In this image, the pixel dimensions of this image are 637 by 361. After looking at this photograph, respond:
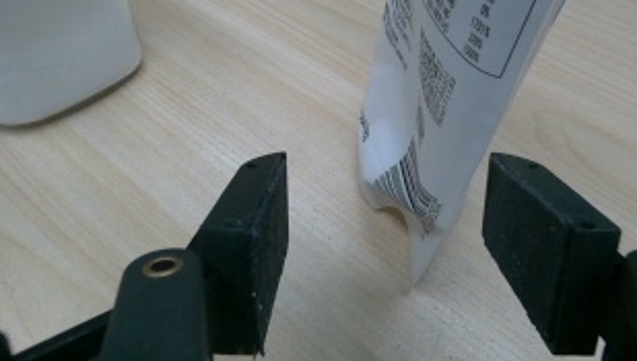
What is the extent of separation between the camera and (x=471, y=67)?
0.305 ft

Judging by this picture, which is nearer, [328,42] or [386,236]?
[386,236]

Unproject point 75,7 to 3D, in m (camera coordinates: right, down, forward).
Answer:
(-0.088, -0.063, 0.166)

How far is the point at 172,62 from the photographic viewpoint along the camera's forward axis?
0.21 meters

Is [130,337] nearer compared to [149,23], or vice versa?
[130,337]

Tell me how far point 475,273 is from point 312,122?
3.56 inches

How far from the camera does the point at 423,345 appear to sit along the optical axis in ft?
0.46

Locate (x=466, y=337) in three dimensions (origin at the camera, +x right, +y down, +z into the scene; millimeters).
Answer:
(47, 50, 142)

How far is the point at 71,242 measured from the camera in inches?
6.17

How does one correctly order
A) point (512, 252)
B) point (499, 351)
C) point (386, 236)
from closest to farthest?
1. point (512, 252)
2. point (499, 351)
3. point (386, 236)

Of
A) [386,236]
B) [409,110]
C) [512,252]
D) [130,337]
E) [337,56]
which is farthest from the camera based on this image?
[337,56]

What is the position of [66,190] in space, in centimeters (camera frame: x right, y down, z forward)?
(-9.1, 0.3, 16.9)

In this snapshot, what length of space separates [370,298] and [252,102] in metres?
0.10

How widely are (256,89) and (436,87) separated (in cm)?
12.0

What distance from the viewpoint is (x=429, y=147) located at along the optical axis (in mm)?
108

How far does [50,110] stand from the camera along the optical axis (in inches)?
7.24

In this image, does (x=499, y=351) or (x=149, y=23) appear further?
(x=149, y=23)

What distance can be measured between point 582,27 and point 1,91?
0.29m

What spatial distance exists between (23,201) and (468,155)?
15.5cm

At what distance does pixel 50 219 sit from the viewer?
162 millimetres

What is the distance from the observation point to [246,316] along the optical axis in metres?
0.07

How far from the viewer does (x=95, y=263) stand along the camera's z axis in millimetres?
153
